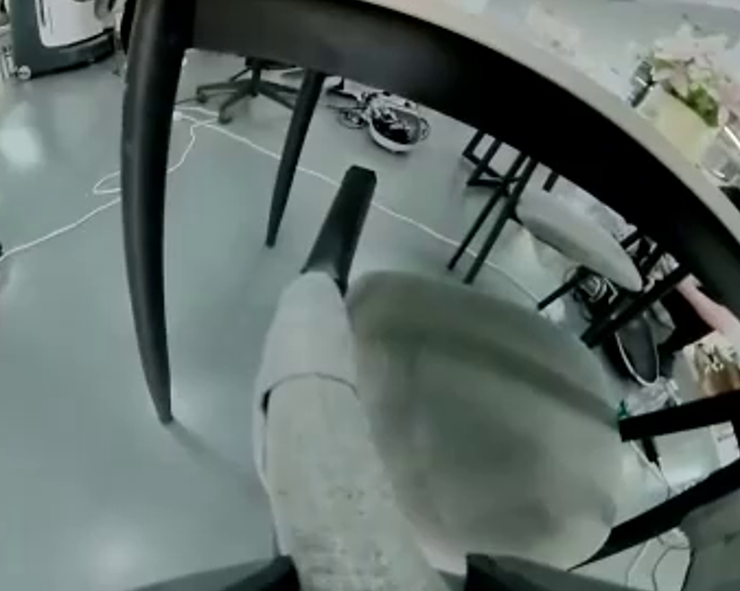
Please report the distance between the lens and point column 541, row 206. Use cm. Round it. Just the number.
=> 84
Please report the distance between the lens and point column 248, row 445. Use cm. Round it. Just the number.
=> 64
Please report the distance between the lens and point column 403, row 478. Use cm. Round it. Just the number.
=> 26
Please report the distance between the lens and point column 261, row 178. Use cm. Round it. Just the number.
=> 138
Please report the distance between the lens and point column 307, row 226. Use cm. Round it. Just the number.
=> 122
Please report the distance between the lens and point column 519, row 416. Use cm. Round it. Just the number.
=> 34
